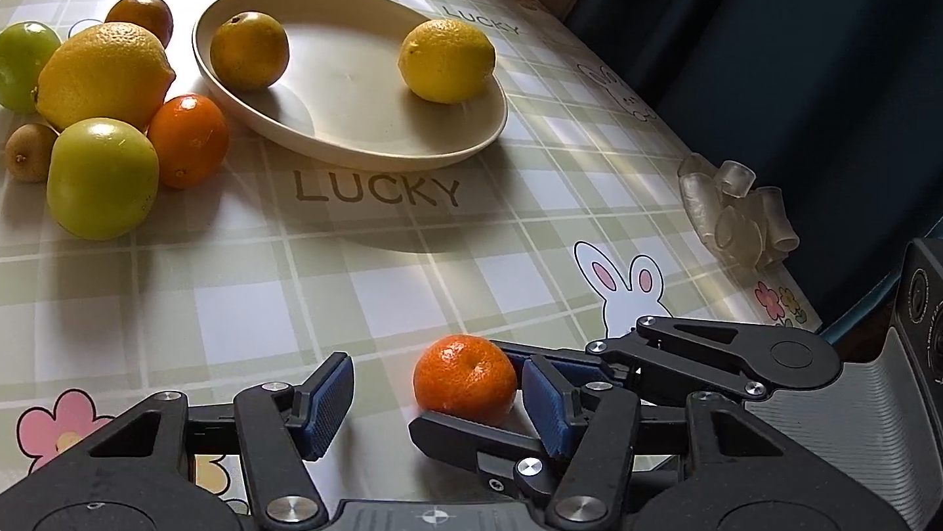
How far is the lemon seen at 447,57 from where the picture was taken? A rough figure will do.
approx. 270 mm
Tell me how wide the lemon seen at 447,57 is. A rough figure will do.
approx. 54 mm
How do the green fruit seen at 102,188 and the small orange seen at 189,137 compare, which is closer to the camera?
the green fruit
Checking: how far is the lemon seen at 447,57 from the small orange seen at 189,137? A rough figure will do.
approx. 156 mm
